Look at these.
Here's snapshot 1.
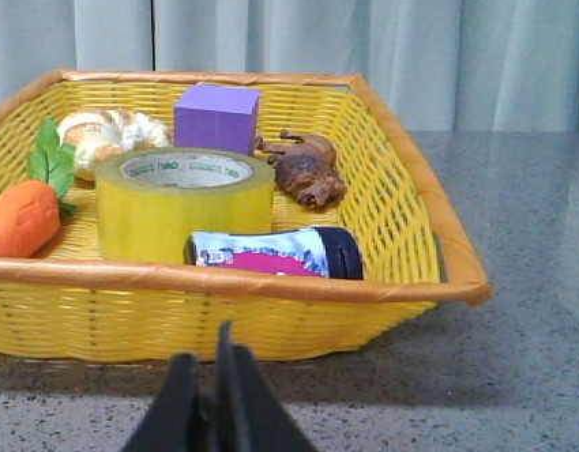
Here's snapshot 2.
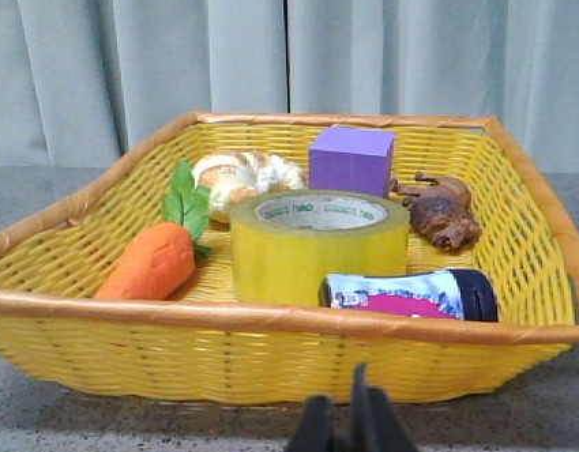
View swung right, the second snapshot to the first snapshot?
Yes.
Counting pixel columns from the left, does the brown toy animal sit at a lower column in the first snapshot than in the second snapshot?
Yes.
